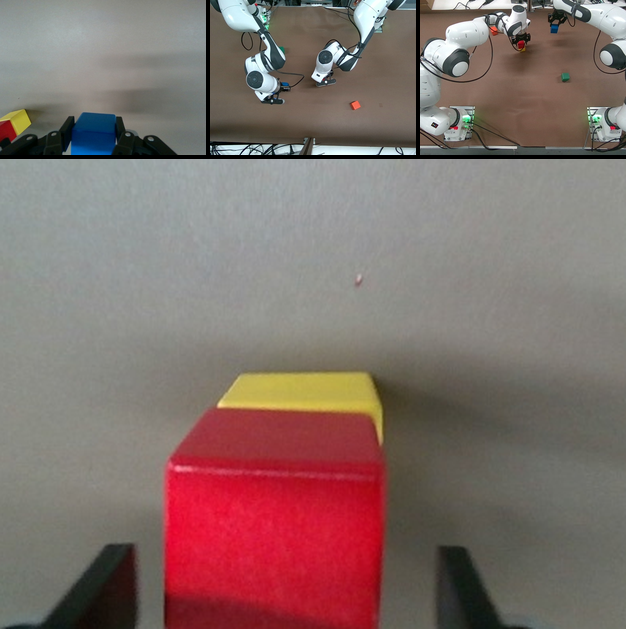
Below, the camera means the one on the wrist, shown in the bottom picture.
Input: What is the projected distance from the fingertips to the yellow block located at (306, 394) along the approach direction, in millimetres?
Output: About 34 mm along the axis.
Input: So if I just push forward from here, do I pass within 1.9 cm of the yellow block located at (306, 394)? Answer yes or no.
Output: No
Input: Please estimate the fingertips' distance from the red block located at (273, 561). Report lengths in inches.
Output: It measures 1.5 in.
